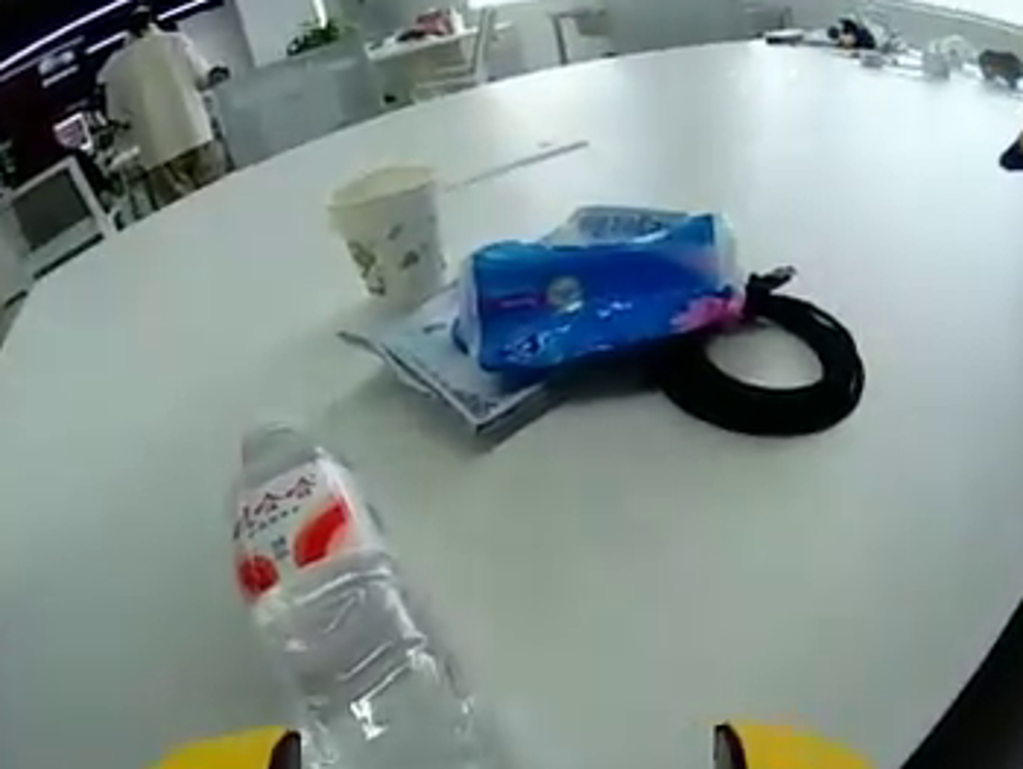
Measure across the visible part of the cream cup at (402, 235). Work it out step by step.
Real span ≈ 5.6 cm
Edge pixels: (355, 259), (437, 218)
Span in pixels = √((437 − 355)² + (259 − 218)²) = 92 px
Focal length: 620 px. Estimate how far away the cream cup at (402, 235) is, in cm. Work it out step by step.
Depth = focal length × real span ÷ span in pixels = 620 × 5.6 ÷ 92 = 37.7 cm
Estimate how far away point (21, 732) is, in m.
0.197
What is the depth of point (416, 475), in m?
0.274
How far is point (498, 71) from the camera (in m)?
3.032
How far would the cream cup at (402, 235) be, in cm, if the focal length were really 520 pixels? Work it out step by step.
Depth = focal length × real span ÷ span in pixels = 520 × 5.6 ÷ 92 = 31.7 cm
